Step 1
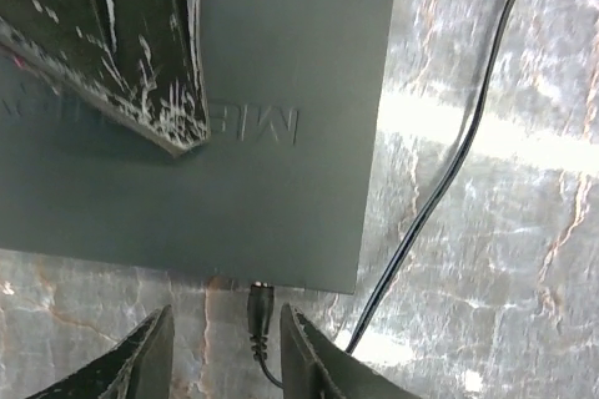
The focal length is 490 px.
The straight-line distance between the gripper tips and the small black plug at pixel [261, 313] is 1 inch.
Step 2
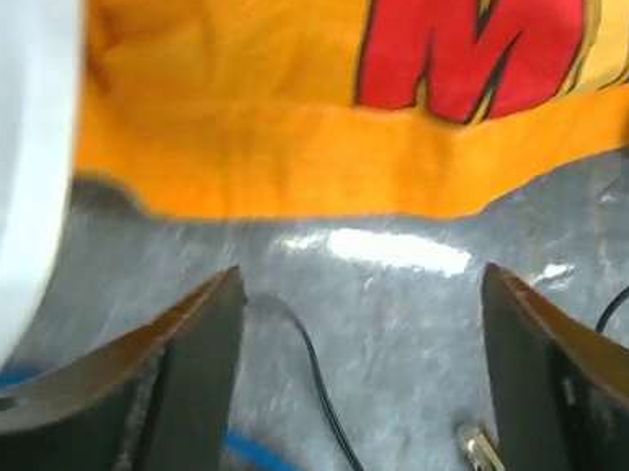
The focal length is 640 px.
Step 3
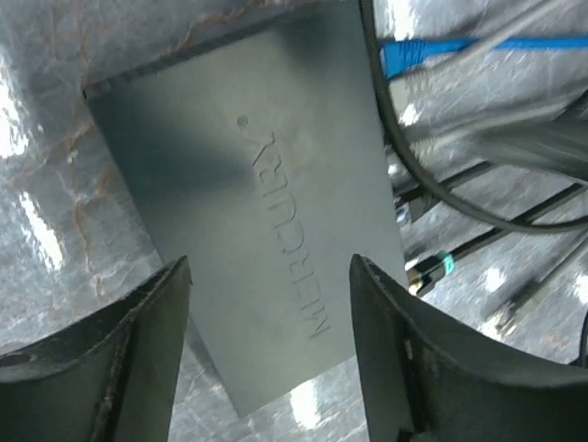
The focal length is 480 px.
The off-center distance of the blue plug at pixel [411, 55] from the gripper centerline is 2 inches right.
